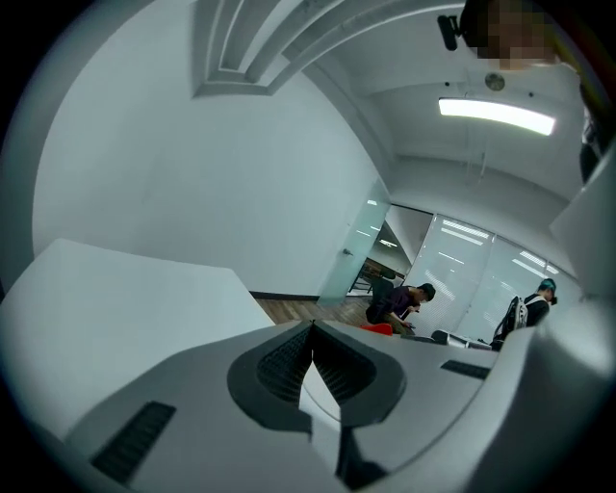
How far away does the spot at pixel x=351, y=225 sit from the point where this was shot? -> The depth of the spot at pixel x=351, y=225 is 86 inches.
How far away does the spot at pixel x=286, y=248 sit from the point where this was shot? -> The depth of the spot at pixel x=286, y=248 is 64 inches.
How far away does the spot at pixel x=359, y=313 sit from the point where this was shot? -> The depth of the spot at pixel x=359, y=313 is 103 inches.
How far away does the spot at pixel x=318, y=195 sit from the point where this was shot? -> The depth of the spot at pixel x=318, y=195 is 64 inches.
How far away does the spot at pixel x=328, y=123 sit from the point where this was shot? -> The depth of the spot at pixel x=328, y=123 is 53 inches.
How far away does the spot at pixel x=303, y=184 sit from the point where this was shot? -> The depth of the spot at pixel x=303, y=184 is 58 inches.
